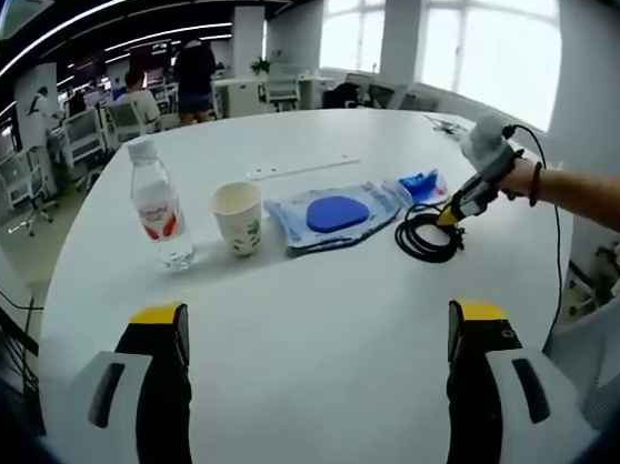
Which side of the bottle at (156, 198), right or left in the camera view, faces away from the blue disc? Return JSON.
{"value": "left"}
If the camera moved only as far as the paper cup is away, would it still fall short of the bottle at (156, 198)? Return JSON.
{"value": "no"}
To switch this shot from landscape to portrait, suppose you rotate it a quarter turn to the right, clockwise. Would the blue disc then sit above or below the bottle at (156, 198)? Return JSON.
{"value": "below"}
